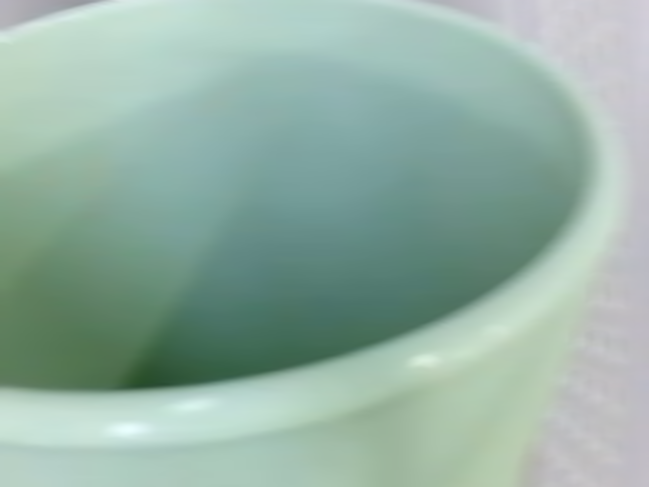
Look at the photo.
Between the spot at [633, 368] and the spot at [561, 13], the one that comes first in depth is the spot at [633, 368].
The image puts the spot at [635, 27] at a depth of 151 millimetres.
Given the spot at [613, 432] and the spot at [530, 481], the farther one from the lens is the spot at [530, 481].
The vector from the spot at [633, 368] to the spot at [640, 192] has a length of 38 millimetres.
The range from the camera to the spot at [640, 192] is 154 millimetres.
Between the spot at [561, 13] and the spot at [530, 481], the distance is 142 millimetres.
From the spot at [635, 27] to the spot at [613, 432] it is 91 millimetres.
